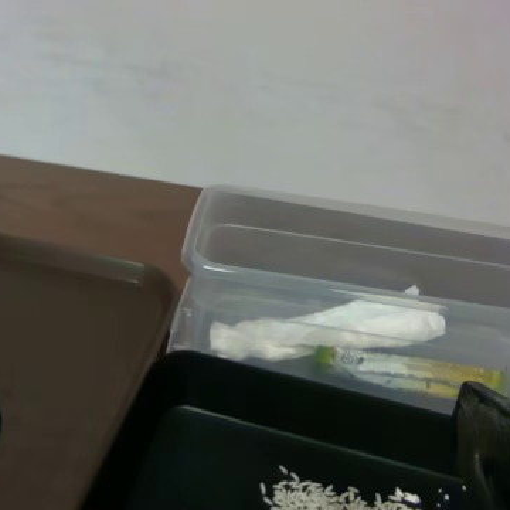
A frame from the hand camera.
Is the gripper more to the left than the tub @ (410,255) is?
yes

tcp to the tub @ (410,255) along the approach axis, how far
27.2 cm

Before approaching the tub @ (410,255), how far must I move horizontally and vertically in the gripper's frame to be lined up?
right by 15.5 cm, down by 8.7 cm

